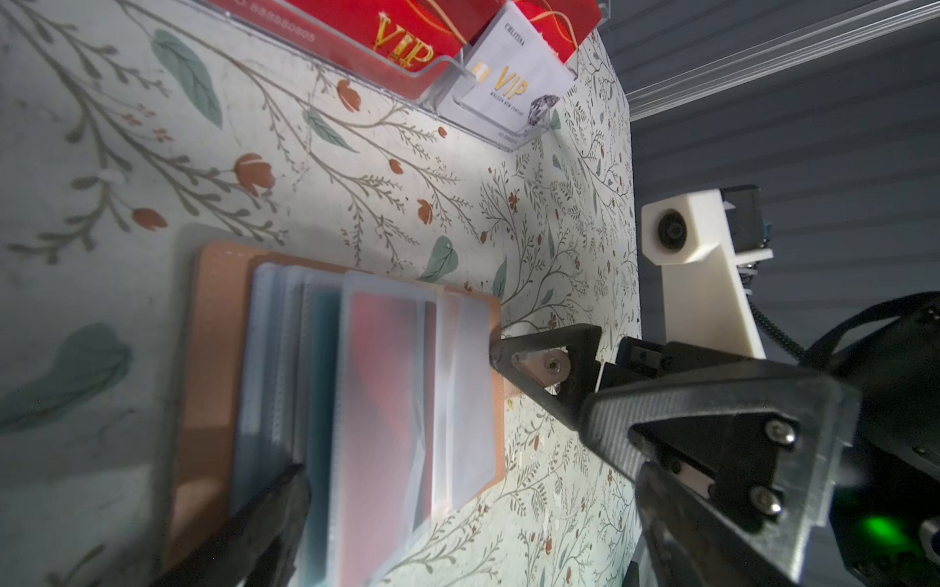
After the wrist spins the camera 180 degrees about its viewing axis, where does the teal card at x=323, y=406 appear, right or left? Right.
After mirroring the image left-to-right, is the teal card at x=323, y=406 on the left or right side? Right.
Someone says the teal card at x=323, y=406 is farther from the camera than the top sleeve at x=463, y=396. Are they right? No.
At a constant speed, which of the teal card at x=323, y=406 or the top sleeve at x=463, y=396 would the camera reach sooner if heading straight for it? The teal card.
